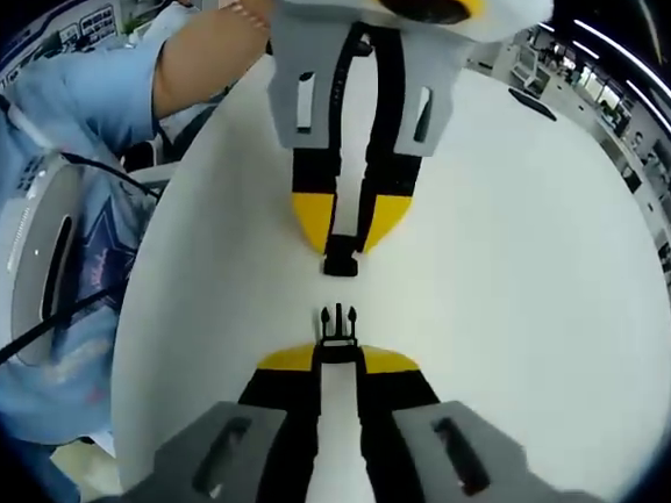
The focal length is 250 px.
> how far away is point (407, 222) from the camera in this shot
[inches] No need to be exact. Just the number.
7
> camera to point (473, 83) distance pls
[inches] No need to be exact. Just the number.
14
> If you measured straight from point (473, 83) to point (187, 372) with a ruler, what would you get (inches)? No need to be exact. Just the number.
24
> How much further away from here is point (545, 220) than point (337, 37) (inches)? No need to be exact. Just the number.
5
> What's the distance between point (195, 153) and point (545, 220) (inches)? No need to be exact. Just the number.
14
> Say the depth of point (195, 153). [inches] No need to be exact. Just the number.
8
